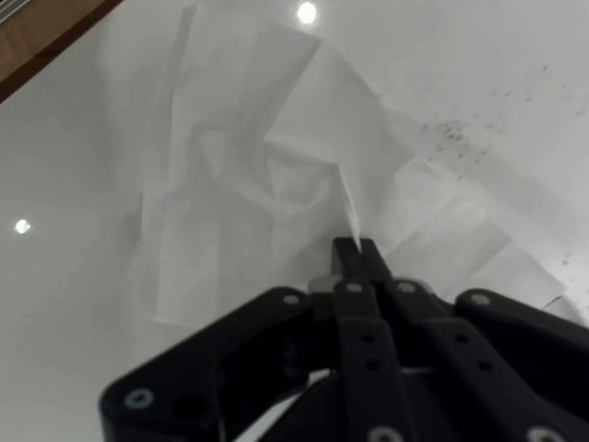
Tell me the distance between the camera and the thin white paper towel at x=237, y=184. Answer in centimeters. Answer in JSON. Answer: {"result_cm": 17.9}
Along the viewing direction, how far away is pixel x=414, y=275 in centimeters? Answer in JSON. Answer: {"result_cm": 16.9}
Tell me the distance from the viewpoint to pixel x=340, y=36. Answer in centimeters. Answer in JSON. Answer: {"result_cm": 18.3}
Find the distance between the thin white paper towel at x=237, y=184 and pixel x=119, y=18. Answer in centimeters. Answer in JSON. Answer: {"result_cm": 9.8}
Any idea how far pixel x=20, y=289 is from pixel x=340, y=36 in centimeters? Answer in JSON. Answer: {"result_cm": 18.0}
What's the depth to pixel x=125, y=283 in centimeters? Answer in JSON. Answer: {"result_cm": 19.2}
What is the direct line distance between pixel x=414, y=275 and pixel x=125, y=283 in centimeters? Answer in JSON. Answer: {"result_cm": 12.0}
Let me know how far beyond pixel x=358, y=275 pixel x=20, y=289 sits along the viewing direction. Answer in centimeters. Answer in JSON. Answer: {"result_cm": 6.2}
